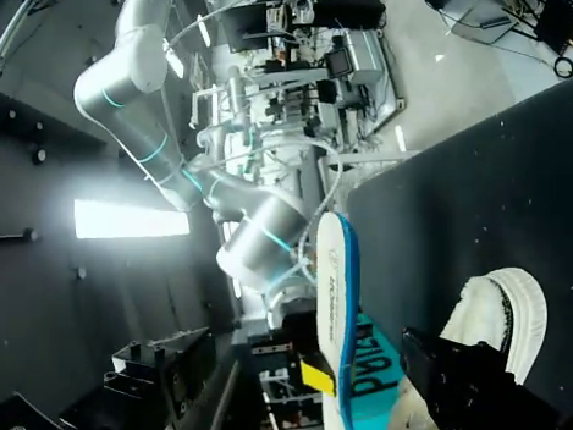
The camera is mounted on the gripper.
For this photo, is pixel (459, 220) or pixel (474, 94) closer to the camera? Answer: Pixel (459, 220)
Of pixel (284, 230) and pixel (175, 75), which lies nearer to the camera? Answer: Pixel (284, 230)
Depth estimate for pixel (116, 251), please. Answer: Approximately 261.2 cm
What's the distance to pixel (131, 181) from the camera position? Answer: Approximately 296.8 cm
Could you check if pixel (147, 145) is closer to the camera than 80 cm? Answer: Yes
